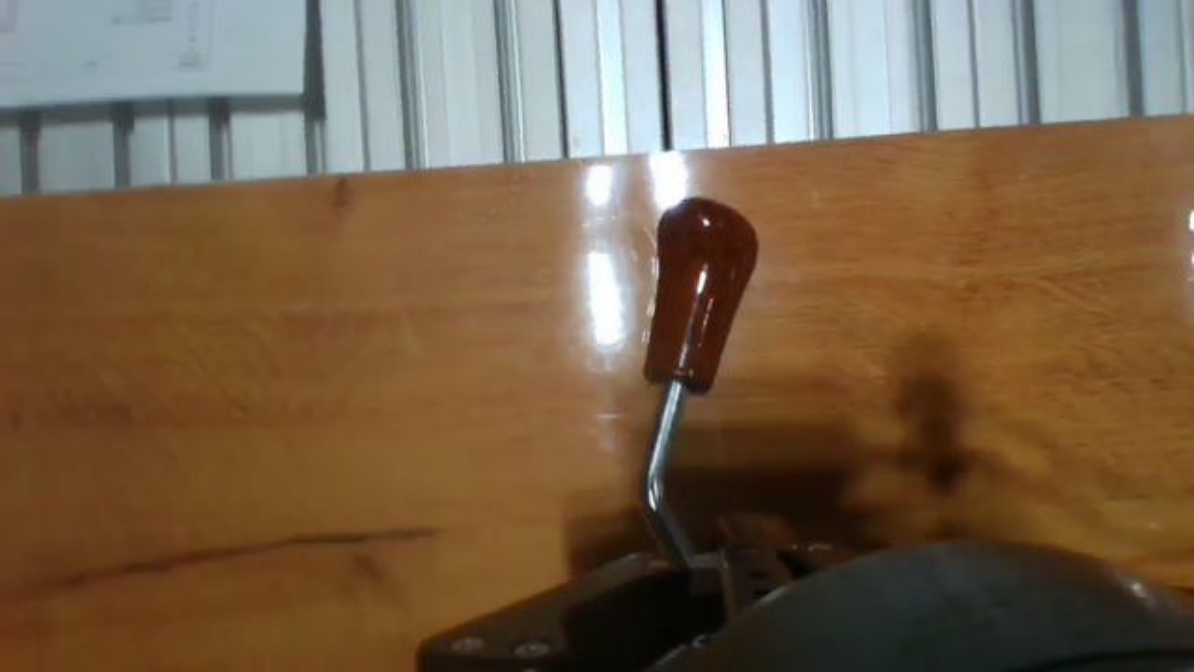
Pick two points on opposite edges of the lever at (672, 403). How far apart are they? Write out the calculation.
Physical size ≈ 14.1 cm
Endpoints: (647, 522), (715, 203)
Size in the image = √((715 − 647)² + (522 − 203)²) = 326 px
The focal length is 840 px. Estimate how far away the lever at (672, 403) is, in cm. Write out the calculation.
Depth = focal length × physical size ÷ size in the image = 840 × 14.1 ÷ 326 = 36.3 cm
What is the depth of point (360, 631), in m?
0.38
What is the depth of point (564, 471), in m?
0.38
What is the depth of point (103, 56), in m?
0.37
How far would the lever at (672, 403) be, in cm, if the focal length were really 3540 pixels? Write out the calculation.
Depth = focal length × physical size ÷ size in the image = 3540 × 14.1 ÷ 326 = 153.1 cm
